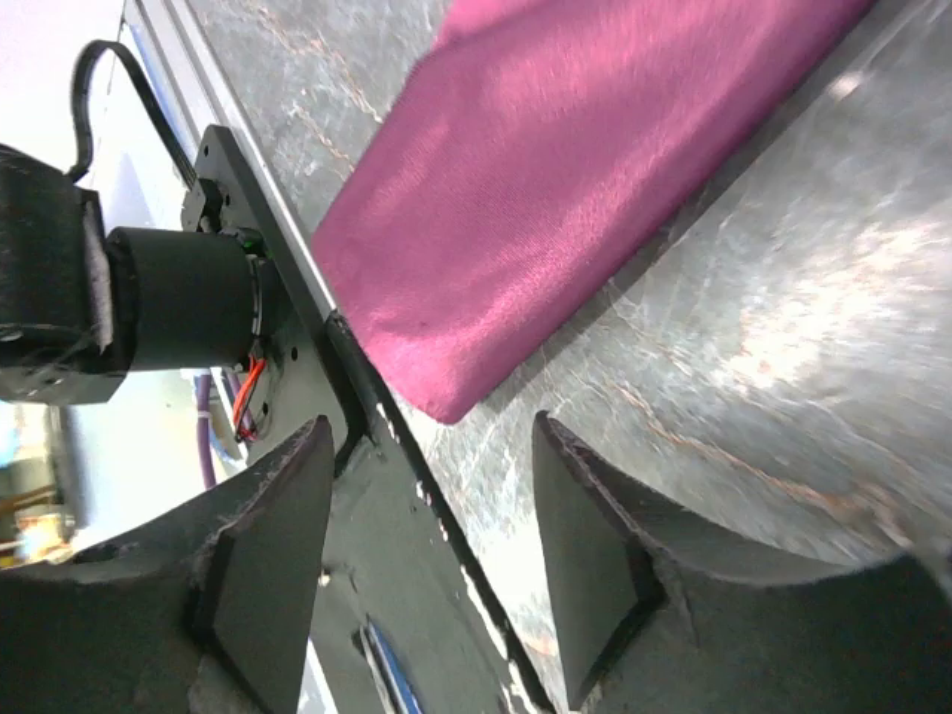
Input: so is the cloth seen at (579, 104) left of the tool tip or what
Reply YES or NO.
Output: NO
Input: Still short of the cloth after the jaws advance 20 mm straight ahead? Reply YES or NO.
Output: YES
